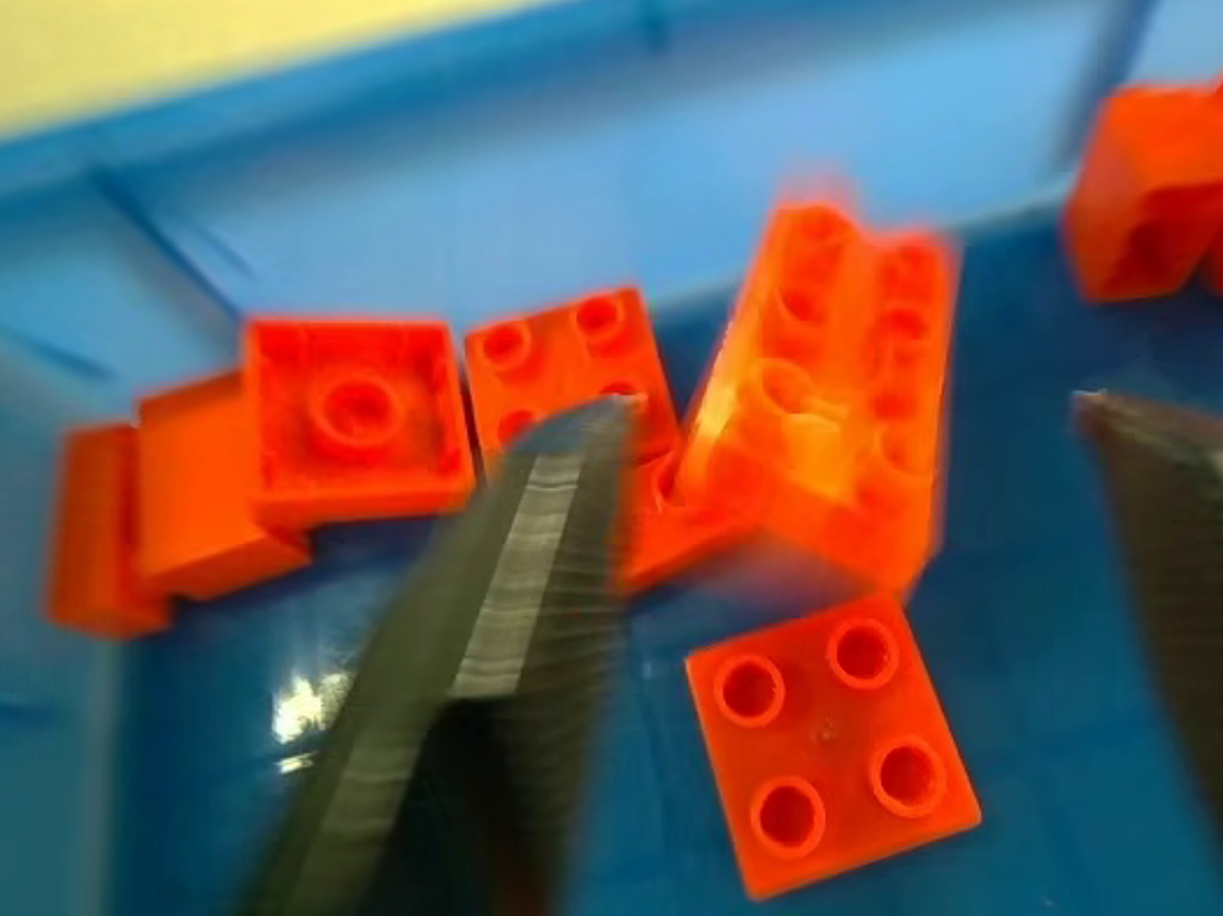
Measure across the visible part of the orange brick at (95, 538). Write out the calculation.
Real span ≈ 3.4 cm
Edges: (75, 433), (114, 638)
Span in pixels = sqrt((114 - 75)^2 + (638 - 433)^2) = 209 px
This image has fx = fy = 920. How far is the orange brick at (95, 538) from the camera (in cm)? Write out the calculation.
Distance = focal length * real span / span in pixels = 920 * 3.4 / 209 = 15.0 cm
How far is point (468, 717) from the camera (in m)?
0.06
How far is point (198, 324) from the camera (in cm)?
15.3
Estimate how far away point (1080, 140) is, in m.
0.18
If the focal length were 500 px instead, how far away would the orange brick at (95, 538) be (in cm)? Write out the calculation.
Distance = focal length * real span / span in pixels = 500 * 3.4 / 209 = 8.1 cm
